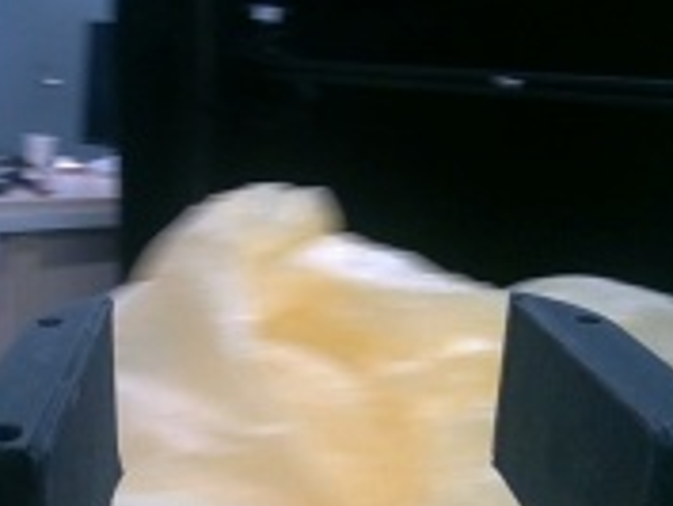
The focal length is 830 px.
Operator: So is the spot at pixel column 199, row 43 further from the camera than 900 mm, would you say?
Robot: yes
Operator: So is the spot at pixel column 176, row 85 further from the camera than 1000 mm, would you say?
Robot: yes
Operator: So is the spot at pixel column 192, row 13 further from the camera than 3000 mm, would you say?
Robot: no
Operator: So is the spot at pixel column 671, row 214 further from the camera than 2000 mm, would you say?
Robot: no
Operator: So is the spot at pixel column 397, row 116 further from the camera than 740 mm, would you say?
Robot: yes
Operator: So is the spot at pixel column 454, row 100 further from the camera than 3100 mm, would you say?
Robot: no
